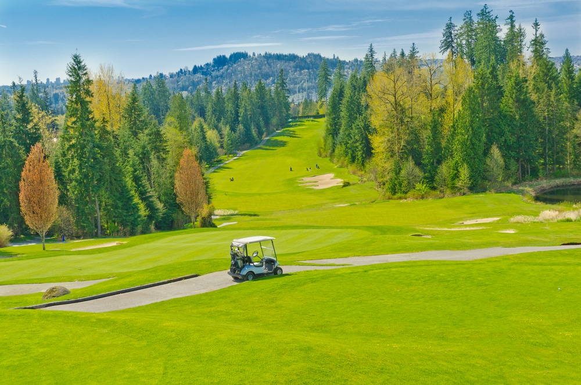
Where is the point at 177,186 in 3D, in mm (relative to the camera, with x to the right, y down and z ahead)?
(-14408, -704, 58688)

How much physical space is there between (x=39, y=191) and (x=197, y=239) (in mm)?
18700

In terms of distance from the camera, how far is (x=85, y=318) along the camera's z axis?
16.3 m

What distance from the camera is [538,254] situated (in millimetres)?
28469

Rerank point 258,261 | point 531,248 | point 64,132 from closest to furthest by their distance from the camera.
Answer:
point 258,261
point 531,248
point 64,132

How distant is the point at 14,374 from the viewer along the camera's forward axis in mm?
11633

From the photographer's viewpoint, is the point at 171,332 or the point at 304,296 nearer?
the point at 171,332

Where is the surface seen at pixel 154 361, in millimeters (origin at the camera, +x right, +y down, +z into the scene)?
(-3624, 4489, 12242)

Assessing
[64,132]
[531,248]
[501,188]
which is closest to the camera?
[531,248]

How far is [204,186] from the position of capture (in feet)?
205

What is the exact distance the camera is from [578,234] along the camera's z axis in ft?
117

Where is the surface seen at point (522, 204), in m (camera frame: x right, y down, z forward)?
(28.14, 1.45, 55.94)

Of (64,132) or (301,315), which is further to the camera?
(64,132)

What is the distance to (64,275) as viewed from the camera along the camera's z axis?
28.2 meters

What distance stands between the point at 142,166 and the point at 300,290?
47.7 meters

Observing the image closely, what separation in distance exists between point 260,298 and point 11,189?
162ft

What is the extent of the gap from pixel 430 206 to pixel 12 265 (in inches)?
1838

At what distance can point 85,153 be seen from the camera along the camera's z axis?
182 feet

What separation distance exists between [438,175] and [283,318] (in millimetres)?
56159

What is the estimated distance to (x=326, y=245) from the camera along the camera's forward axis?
35094 mm

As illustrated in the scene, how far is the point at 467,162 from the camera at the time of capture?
66.1m

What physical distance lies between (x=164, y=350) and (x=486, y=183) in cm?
6452

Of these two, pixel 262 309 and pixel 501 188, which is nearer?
pixel 262 309
